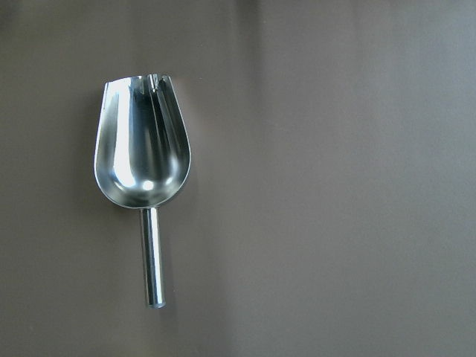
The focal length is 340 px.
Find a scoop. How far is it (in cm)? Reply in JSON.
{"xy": [143, 148], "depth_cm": 36.1}
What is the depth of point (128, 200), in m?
0.342
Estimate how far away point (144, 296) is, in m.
0.378
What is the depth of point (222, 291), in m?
0.372
